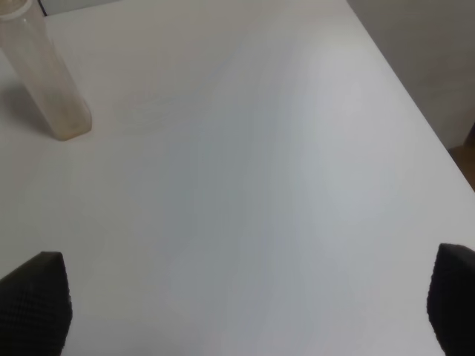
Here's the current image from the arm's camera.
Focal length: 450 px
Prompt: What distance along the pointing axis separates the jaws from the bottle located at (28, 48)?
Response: 32.0 centimetres

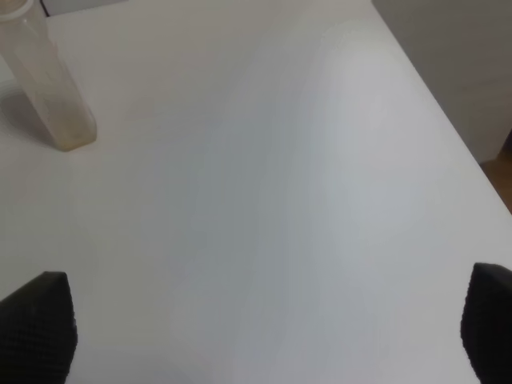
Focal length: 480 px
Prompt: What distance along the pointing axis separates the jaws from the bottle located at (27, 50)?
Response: 31.8 centimetres

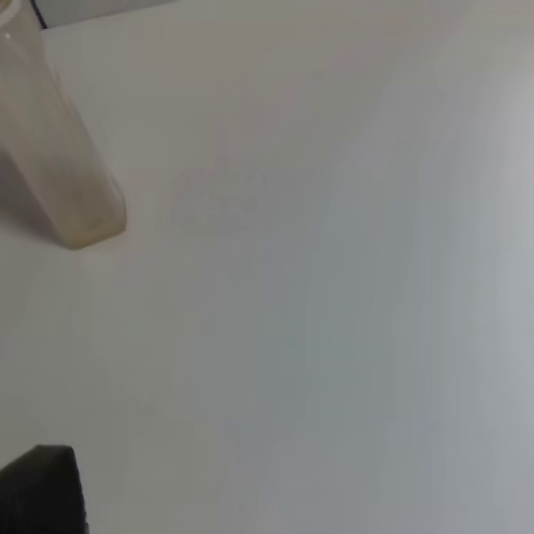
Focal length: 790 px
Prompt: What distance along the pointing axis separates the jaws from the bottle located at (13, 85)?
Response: 32.0 centimetres

